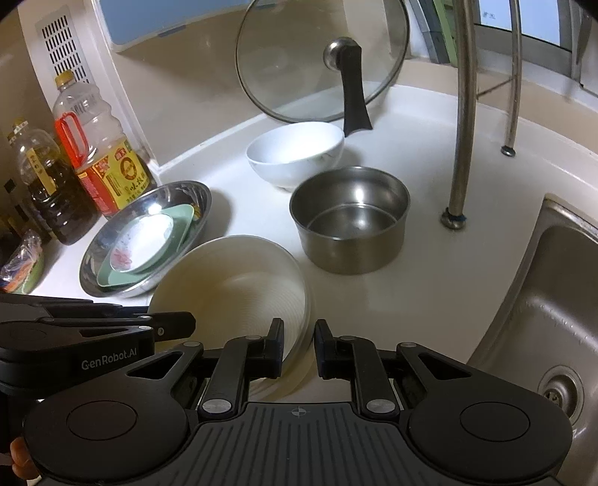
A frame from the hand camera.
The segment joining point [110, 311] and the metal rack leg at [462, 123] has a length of 12 in.
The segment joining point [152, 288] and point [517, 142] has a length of 24 in.
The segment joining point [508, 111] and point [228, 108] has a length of 20 in.
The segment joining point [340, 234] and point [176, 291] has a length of 7 in.
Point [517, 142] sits 13 in from the camera.
